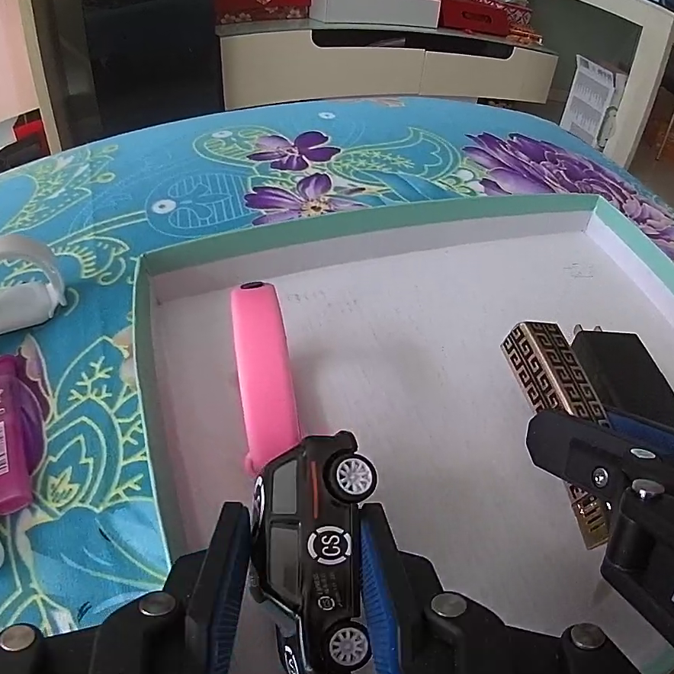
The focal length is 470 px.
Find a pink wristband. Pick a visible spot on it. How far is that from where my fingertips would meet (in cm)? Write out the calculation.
Where the fingertips would meet: pixel (296, 514), depth ≈ 13.1 cm
Pink wristband: pixel (260, 345), depth ≈ 13.8 cm
Ahead = object depth − fingertip depth = 13.8 − 13.1 = 0.7 cm
Right of the fingertips ≈ -1.1 cm
Down from the fingertips ≈ -4.9 cm
Straight-line distance = √(ahead² + right² + down²) = √(0.7² + (-1.1)² + (-4.9)²) = 5.1 cm
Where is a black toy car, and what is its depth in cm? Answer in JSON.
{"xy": [311, 493], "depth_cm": 11.4}
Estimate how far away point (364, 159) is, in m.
0.305
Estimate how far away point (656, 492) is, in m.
0.064
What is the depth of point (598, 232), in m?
0.257
